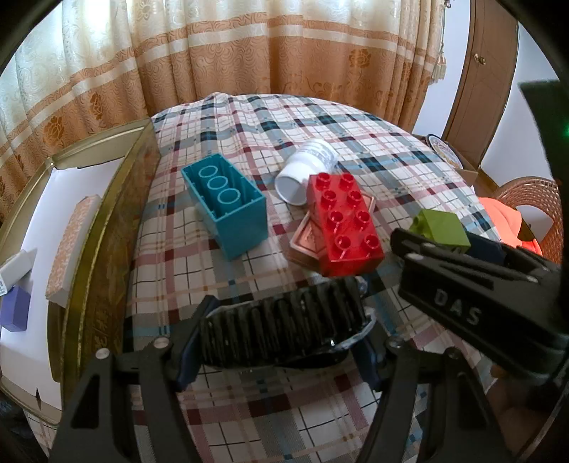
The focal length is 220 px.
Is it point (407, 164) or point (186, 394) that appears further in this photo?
point (407, 164)

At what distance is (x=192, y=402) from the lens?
0.087 m

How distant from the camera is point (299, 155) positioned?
153 millimetres

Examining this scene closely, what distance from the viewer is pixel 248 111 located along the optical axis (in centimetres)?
26.9

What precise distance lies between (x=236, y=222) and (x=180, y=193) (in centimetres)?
9.7

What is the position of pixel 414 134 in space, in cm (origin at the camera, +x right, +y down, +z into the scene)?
(67.0, -53.5, 81.4)

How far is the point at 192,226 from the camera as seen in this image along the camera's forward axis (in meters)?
0.156

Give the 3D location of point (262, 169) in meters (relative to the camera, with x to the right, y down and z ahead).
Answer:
(-0.015, -0.069, 0.194)

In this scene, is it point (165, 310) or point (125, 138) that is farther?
point (125, 138)

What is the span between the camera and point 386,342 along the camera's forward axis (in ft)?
0.232

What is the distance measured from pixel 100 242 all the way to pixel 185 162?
0.139 m

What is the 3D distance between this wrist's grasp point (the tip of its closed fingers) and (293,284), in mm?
14

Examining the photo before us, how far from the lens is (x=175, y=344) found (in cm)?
7.2

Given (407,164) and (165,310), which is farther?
(407,164)

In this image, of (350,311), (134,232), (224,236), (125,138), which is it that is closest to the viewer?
(350,311)

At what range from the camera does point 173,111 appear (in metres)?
0.284

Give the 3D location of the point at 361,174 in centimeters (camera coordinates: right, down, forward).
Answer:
(8.0, -6.7, 19.2)

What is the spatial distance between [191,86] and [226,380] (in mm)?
571

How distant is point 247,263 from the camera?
139mm

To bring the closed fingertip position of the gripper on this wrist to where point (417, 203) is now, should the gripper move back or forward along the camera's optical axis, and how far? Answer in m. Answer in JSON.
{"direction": "forward", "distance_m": 0.038}

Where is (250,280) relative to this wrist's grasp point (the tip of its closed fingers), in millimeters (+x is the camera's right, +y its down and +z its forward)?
(-17, -12, 1)

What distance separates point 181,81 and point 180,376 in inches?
22.39

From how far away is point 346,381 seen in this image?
0.312ft

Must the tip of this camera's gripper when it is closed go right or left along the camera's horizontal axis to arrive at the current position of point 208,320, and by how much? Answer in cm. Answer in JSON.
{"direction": "left", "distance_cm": 2.8}

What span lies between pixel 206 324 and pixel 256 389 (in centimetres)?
4.8

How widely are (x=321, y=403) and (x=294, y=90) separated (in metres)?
0.629

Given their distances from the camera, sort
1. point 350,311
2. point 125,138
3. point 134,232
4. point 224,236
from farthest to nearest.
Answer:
point 125,138 > point 134,232 > point 224,236 > point 350,311
